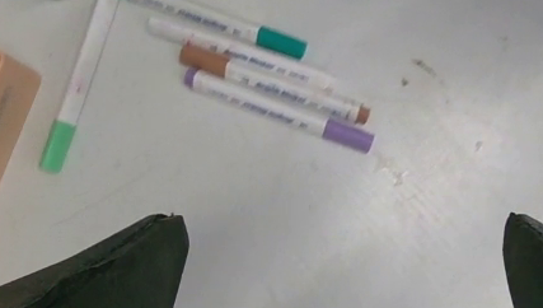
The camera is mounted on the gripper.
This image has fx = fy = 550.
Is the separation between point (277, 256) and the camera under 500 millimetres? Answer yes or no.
yes

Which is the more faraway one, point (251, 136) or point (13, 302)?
point (251, 136)

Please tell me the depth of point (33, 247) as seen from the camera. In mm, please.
354 millimetres

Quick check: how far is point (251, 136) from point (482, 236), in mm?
156 millimetres

